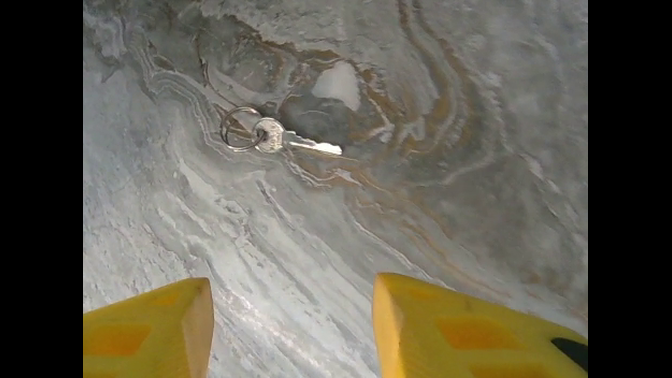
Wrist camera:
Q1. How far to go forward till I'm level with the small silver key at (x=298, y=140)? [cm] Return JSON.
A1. {"answer_cm": 8.9}

